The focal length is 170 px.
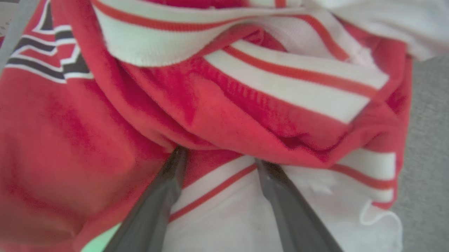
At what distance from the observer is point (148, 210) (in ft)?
0.211

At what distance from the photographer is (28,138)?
0.087 metres

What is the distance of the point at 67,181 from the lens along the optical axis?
0.300ft

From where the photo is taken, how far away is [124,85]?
85 millimetres

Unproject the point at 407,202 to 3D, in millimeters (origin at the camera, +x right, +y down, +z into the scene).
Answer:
(97, 43, 85)

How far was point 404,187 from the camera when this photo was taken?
0.085 metres

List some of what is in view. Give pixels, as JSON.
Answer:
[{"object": "crumpled red-and-white jersey T-shirt", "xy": [105, 139]}]

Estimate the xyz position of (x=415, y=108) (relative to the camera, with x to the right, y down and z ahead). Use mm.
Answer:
(103, -7, 86)

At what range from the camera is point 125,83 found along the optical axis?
0.279 feet

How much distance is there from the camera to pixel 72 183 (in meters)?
0.091

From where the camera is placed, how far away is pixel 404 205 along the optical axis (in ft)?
0.278
